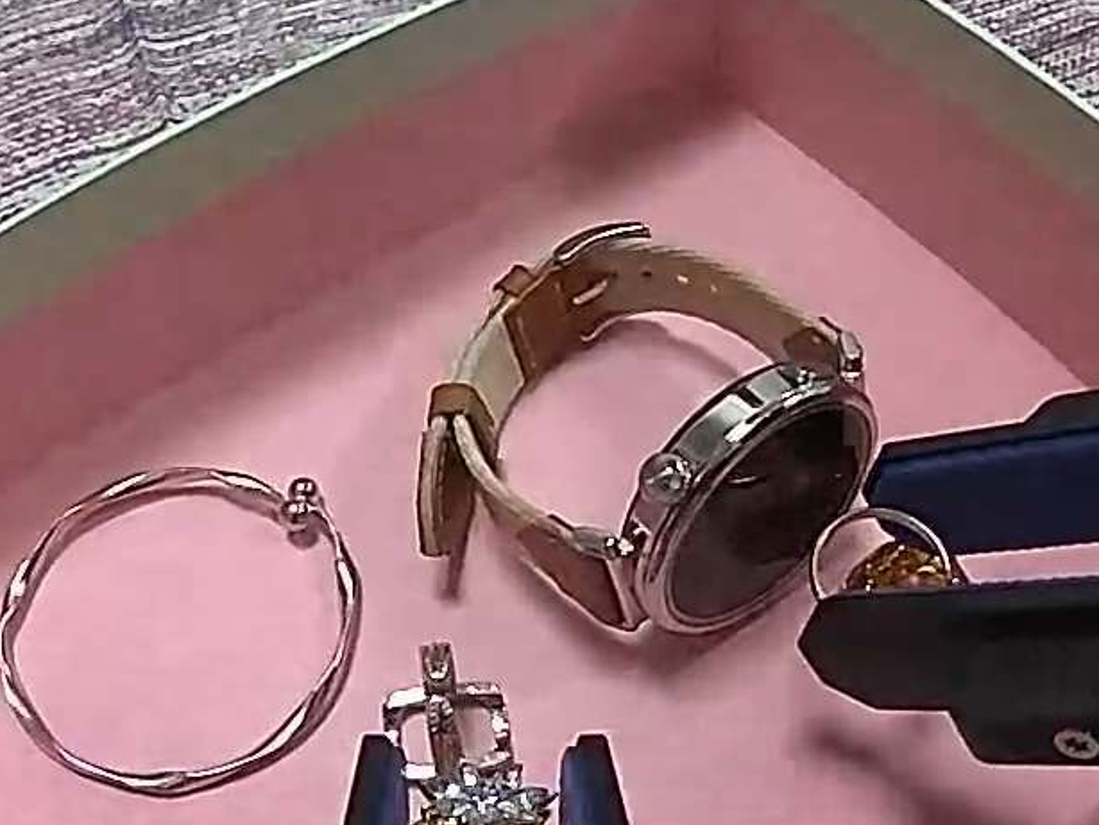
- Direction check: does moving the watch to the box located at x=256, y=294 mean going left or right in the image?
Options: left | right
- left
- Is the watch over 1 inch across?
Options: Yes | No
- Yes
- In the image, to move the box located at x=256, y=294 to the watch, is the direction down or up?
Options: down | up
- down
